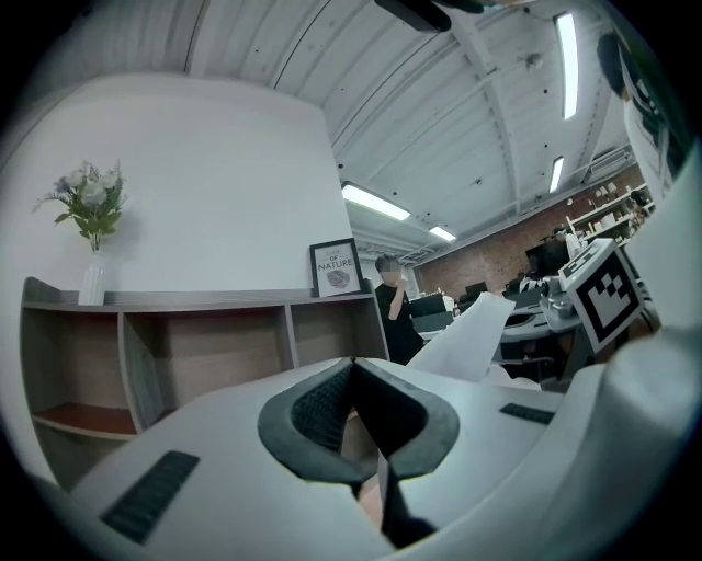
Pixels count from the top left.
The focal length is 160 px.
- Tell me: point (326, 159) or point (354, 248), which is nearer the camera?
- Point (354, 248).
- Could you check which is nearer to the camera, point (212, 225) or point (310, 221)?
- Point (212, 225).
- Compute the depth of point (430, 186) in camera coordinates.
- 243.1 cm.
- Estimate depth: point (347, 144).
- 152.8 cm.
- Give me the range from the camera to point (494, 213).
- 346.2 cm.
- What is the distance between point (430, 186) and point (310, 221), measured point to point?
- 268.9 cm.
